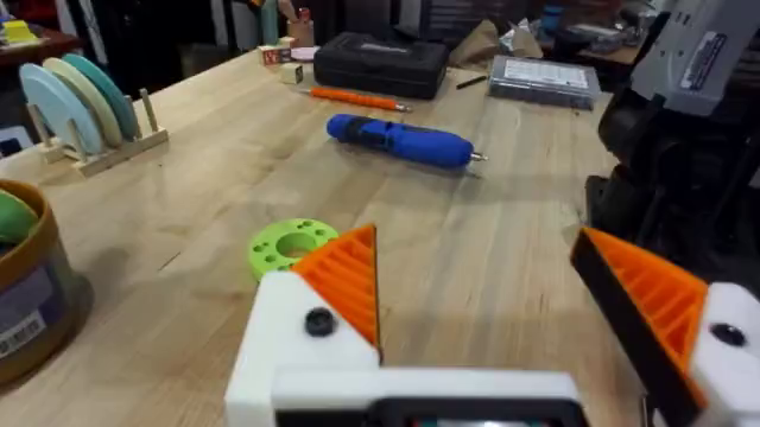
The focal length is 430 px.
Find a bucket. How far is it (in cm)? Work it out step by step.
Pixel: (38, 278)
Edges: (37, 367), (38, 191)
Apparent size = sqrt((38 - 37)**2 + (367 - 191)**2) = 176 px
Actual size ~ 12.6 cm
Depth = focal length * actual size / apparent size = 430 * 12.6 / 176 = 30.8 cm
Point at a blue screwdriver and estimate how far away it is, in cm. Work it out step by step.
Pixel: (434, 147)
Edges: (326, 126), (487, 158)
Apparent size = sqrt((487 - 326)**2 + (158 - 126)**2) = 164 px
Actual size ~ 22.6 cm
Depth = focal length * actual size / apparent size = 430 * 22.6 / 164 = 59.3 cm
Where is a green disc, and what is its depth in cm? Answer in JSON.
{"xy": [291, 237], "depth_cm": 41.6}
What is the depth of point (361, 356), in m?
0.115
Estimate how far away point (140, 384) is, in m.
0.303
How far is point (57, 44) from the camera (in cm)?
128.8
